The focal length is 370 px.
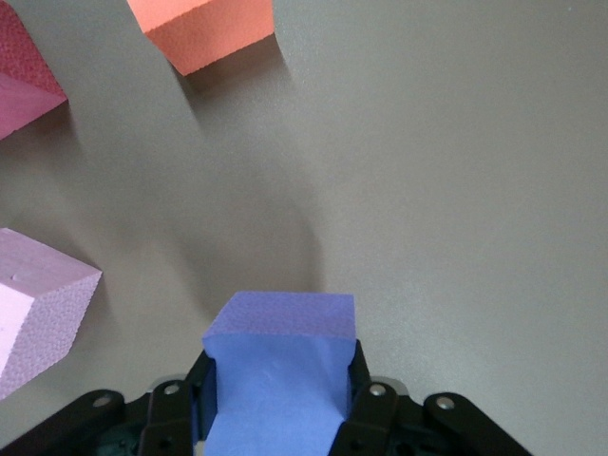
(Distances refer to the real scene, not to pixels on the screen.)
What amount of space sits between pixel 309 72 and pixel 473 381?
0.221 m

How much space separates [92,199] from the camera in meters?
0.221

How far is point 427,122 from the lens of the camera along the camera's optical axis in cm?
22.0

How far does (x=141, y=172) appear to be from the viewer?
220mm

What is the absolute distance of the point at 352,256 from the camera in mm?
228

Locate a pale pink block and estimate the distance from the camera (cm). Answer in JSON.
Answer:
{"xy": [38, 308], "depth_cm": 17.5}

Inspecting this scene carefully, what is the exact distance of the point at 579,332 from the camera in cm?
23.7

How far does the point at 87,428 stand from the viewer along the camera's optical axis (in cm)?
9.6

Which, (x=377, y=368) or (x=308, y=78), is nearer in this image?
(x=308, y=78)

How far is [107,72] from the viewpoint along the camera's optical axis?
213 millimetres

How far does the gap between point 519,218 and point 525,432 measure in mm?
144

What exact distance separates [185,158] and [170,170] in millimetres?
12

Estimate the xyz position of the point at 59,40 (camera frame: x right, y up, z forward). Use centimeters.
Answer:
(-14.3, 11.0, 21.0)

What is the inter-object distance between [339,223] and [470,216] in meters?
0.082

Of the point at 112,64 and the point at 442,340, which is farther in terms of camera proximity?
the point at 442,340

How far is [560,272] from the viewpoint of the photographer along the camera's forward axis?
0.762 feet

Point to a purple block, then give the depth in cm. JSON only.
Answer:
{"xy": [277, 365], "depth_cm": 13.2}

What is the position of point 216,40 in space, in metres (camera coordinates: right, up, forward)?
(-0.047, 0.100, 0.190)
